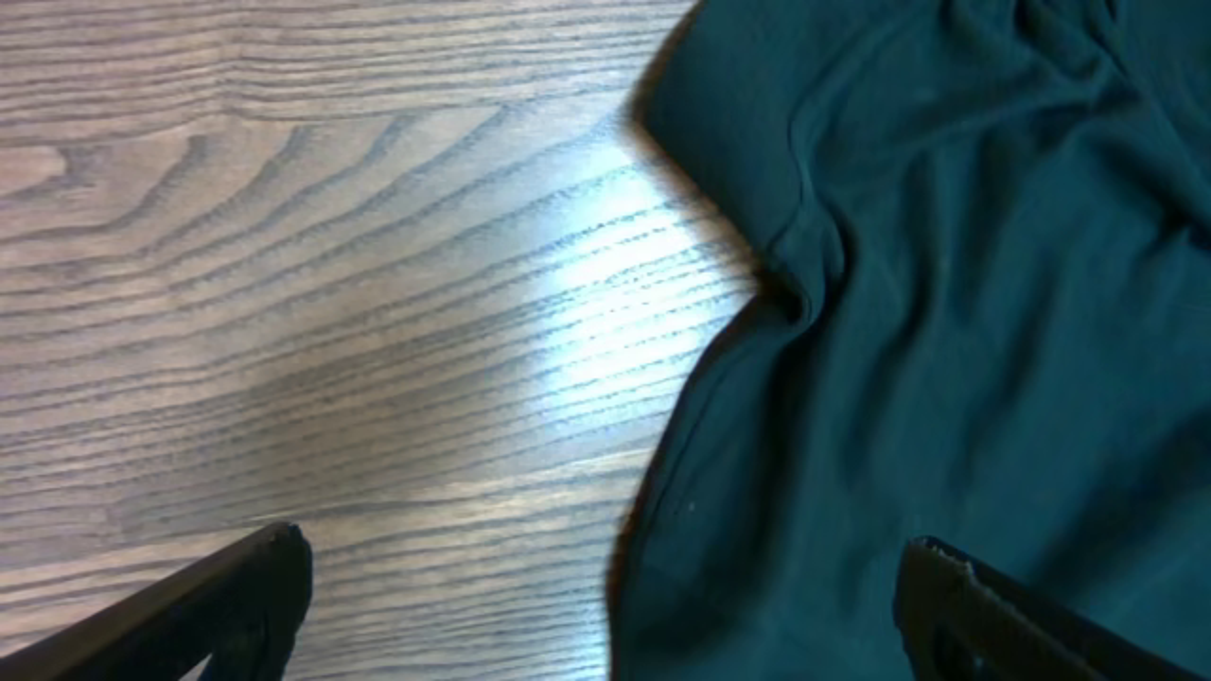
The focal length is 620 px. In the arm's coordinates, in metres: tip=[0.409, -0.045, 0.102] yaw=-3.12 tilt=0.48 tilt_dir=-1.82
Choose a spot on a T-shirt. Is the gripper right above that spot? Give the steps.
T-shirt: pixel (943, 150)
Going straight down, the gripper lands at: (558, 444)
Error right in the picture ≈ 0.137 m
Error up in the picture ≈ 0.104 m
Picture right, in the arm's axes = (cos(yaw), sin(yaw)) = (cos(-3.12), sin(-3.12)) = (-1.000, -0.022)
Picture up, in the arm's axes = (-sin(yaw), cos(yaw)) = (0.022, -1.000)
Move = error right × picture right + error up × picture up = 0.137 × (-1.000, -0.022) + 0.104 × (0.022, -1.000) = (-0.135, -0.107) m
Target = tip + move = (0.409, -0.045) + (-0.135, -0.107) = (0.274, -0.152) m
Length of the move = √((-0.135)² + (-0.107)²) = 0.172 m
Lined up (within 0.02 m)? 0.172 ≥ 0.02, so no
